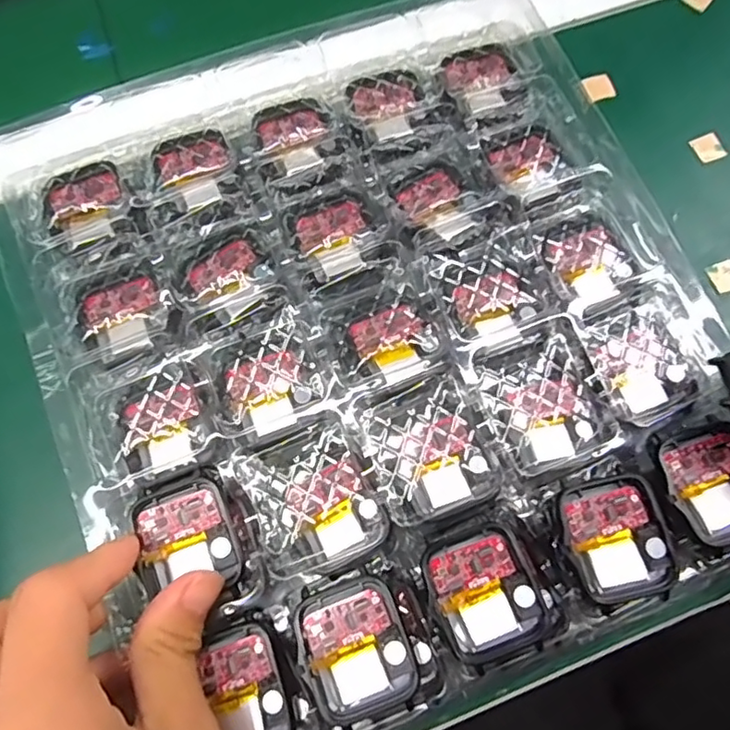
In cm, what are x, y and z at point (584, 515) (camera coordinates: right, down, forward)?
(8.2, 5.6, 21.3)

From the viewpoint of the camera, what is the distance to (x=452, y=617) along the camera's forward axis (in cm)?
20.4

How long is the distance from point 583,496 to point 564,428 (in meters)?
0.03

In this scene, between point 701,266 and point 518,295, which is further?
point 701,266

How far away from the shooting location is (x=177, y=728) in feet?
0.55

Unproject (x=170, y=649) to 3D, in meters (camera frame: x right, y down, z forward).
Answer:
(-0.063, 0.093, 0.186)

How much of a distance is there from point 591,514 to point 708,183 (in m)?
0.20

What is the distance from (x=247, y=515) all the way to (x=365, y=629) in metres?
0.06

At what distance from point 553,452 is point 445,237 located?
0.10 m

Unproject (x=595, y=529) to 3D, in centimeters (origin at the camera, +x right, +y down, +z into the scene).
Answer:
(8.6, 6.1, 21.2)

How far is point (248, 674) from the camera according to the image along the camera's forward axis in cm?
20.2

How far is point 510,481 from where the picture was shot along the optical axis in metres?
0.23

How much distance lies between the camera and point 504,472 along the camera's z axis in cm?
22.8

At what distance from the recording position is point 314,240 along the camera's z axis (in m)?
0.26

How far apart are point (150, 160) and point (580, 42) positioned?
243mm

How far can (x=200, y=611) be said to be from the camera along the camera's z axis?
0.20m

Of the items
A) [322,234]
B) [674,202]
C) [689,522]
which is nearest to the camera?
[689,522]

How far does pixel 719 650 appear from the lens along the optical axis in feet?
1.21

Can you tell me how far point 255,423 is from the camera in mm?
235

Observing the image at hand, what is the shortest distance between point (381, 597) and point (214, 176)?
7.75 inches

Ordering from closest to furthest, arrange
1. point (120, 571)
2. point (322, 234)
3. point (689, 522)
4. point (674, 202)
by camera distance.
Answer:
1. point (120, 571)
2. point (689, 522)
3. point (322, 234)
4. point (674, 202)

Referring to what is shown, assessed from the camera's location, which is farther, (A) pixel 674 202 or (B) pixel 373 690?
(A) pixel 674 202
